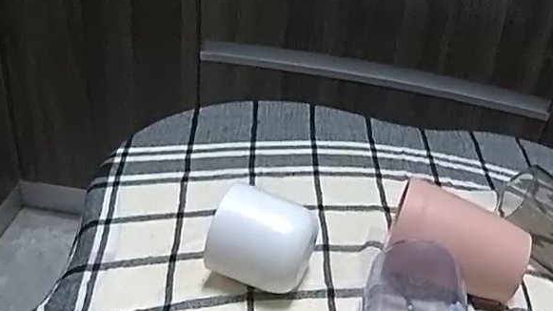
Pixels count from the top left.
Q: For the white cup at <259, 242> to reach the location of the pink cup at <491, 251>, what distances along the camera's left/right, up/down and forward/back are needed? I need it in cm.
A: Right 17.0 centimeters, down 0.6 centimeters, forward 0.4 centimeters.
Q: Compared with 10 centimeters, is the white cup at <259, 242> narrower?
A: Yes.
